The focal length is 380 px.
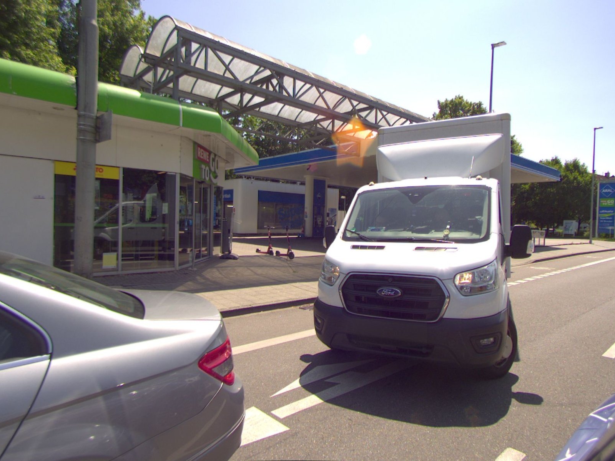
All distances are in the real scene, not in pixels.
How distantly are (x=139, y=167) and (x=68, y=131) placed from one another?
158 centimetres

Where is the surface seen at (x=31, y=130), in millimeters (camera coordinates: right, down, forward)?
(-5496, -1917, 7418)

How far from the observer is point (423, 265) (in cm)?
360

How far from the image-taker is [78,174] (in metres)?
6.96

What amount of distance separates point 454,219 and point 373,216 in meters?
1.17

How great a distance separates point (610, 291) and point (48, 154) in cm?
1320

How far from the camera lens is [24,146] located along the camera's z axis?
7.34 meters

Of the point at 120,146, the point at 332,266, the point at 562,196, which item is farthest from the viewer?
the point at 562,196

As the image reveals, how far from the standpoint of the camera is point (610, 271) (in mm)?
13756

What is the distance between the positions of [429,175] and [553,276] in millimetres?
9281

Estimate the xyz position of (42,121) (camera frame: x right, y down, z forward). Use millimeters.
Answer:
(-5352, -2112, 7519)

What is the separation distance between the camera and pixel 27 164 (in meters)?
7.43

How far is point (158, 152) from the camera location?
9.14 m

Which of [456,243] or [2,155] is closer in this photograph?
[456,243]

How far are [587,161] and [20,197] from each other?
223 ft

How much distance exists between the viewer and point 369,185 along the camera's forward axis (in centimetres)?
537

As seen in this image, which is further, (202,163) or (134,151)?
(202,163)

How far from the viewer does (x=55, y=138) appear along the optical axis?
25.3 ft

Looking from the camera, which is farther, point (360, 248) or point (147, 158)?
point (147, 158)

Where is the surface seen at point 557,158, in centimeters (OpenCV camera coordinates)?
(3934, -1100, 6135)

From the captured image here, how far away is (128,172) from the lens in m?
8.76

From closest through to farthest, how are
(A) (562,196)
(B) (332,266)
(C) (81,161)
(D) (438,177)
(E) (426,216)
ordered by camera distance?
1. (B) (332,266)
2. (D) (438,177)
3. (E) (426,216)
4. (C) (81,161)
5. (A) (562,196)

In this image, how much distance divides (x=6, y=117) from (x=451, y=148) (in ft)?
26.7
